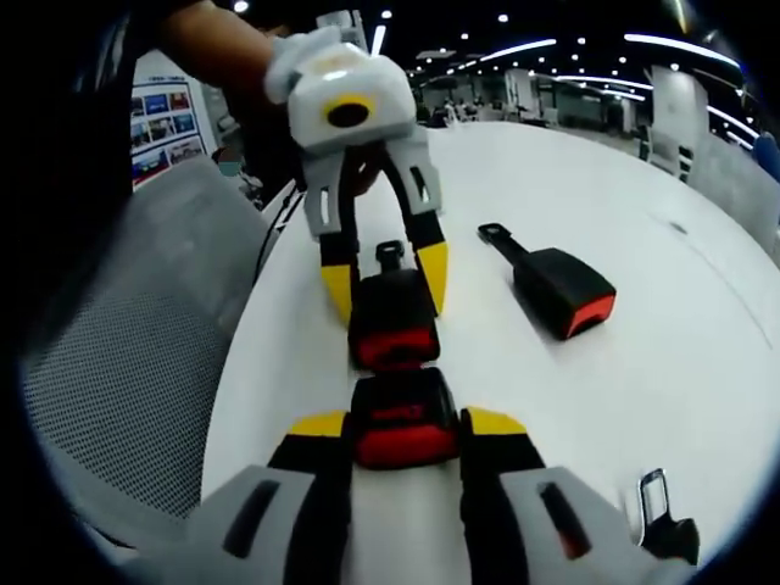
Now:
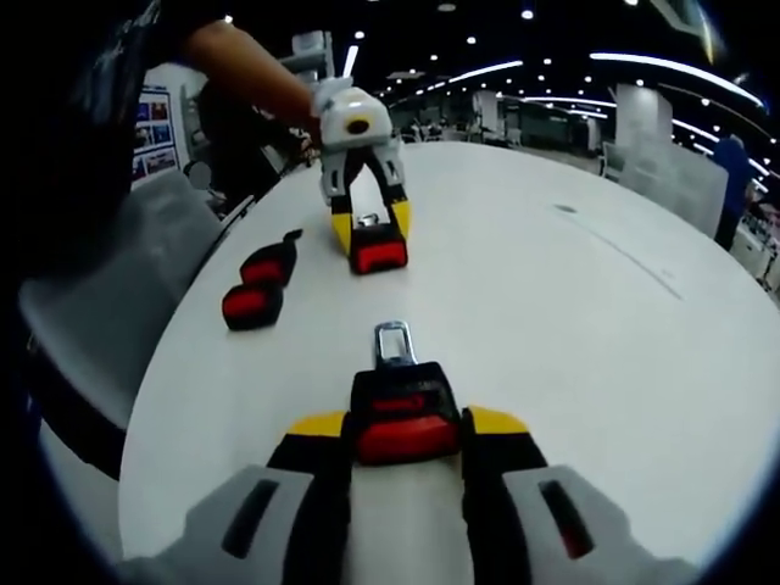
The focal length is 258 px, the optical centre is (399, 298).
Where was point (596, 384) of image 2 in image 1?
out of view
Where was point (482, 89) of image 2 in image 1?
[513, 68]
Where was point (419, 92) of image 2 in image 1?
[450, 71]
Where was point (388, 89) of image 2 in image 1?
[418, 69]
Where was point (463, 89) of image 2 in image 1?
[495, 68]
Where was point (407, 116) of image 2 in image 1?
[439, 95]
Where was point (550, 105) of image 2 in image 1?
[583, 84]
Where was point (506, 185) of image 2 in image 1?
[606, 185]
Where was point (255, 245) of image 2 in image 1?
hidden
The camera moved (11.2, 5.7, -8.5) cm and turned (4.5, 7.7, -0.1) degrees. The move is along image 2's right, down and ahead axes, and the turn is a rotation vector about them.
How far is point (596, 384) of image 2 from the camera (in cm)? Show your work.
Same point in image 1: out of view, so can't triangulate
Estimated depth ≈ 12.0 cm
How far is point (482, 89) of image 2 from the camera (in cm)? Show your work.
Same point in image 1: (513, 68)
Lens distortion: too large to triangulate
Estimated depth ≈ 443.0 cm
